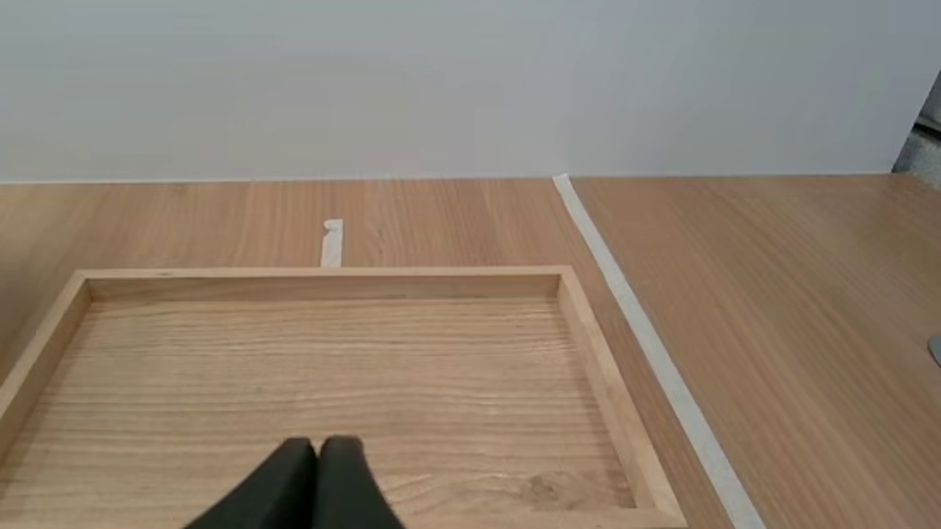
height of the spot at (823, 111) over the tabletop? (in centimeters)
5.0

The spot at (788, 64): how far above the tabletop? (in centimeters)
8.3

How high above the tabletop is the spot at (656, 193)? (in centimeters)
0.0

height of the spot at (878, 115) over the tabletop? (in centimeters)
4.6

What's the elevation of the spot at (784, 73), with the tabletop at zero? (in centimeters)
7.7

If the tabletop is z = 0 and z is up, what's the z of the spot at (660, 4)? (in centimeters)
12.2

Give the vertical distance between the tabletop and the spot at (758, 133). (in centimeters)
3.4

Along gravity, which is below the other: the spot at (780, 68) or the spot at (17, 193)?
spot at (17, 193)

